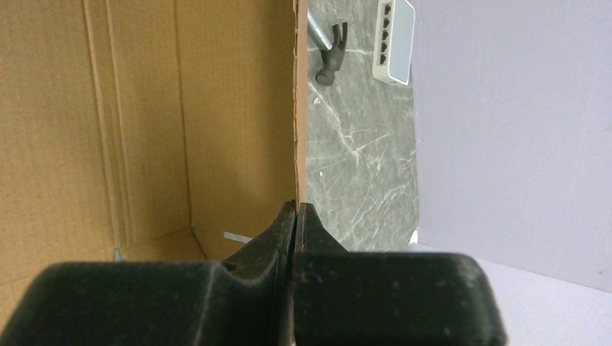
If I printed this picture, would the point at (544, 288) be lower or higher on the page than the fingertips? lower
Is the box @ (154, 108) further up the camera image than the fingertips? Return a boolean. true
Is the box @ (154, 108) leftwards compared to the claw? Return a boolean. true
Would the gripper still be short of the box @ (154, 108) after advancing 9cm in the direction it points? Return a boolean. false
